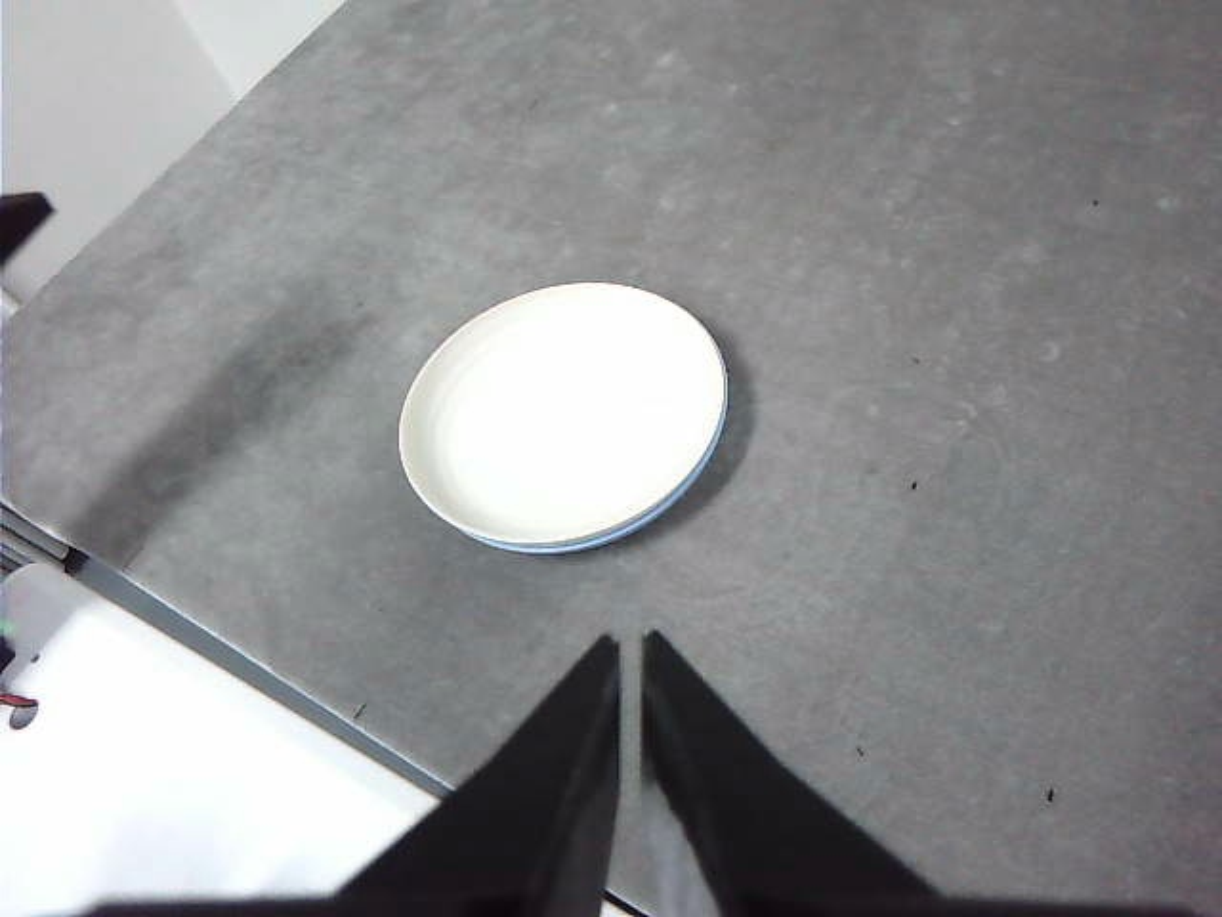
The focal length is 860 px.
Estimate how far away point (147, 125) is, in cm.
138.4
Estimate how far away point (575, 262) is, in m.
0.630
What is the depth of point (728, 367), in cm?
54.5
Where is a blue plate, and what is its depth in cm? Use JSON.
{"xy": [659, 501], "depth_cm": 47.6}
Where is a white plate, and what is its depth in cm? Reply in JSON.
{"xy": [562, 411], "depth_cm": 54.8}
